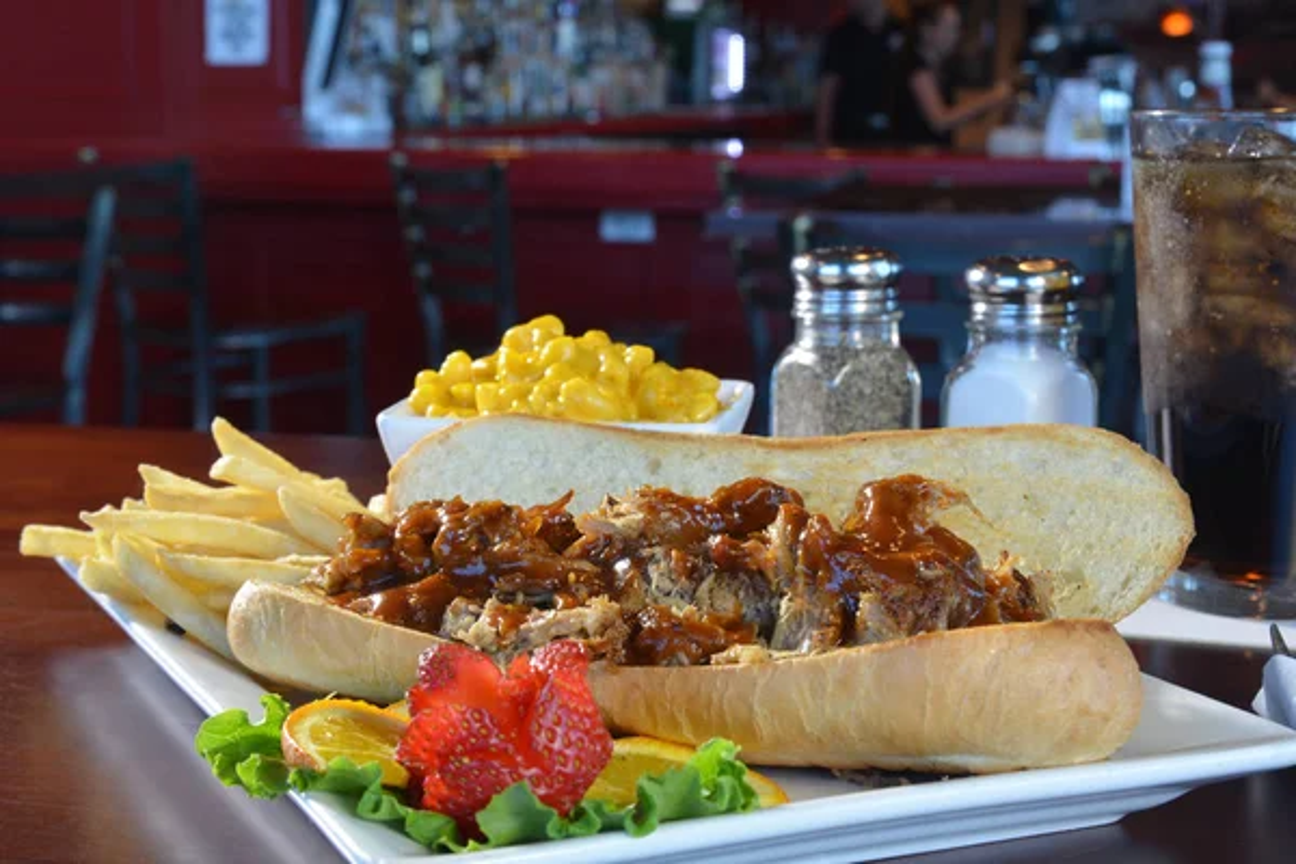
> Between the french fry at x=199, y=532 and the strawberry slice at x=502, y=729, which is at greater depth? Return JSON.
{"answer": "french fry"}
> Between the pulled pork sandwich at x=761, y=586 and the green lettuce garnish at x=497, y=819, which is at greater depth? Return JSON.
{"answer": "pulled pork sandwich"}
